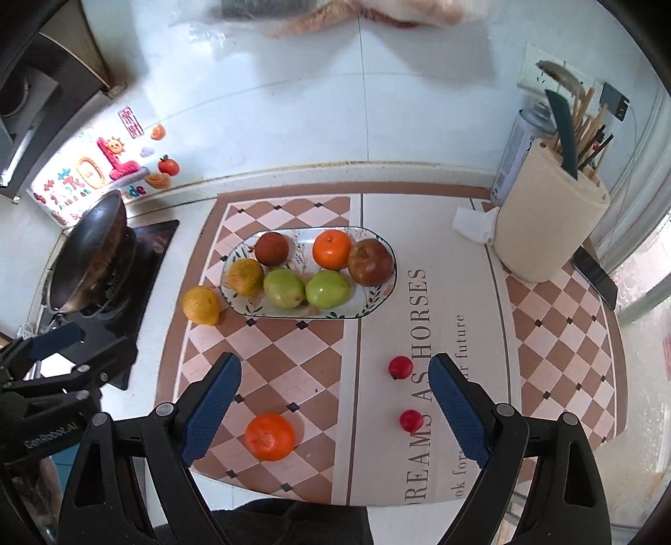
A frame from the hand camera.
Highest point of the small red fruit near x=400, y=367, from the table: 0.024 metres.
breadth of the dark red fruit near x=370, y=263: 0.060 metres.
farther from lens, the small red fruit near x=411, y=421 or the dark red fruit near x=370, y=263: The dark red fruit.
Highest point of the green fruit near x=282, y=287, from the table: 0.060 metres.
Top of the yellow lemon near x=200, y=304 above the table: 0.060 metres.
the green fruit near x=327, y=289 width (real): 0.056 metres.
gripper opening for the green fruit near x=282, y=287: 0.062 metres.
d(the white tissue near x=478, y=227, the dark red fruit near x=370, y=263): 0.241 metres.
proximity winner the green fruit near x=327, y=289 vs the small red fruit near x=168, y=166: The green fruit.
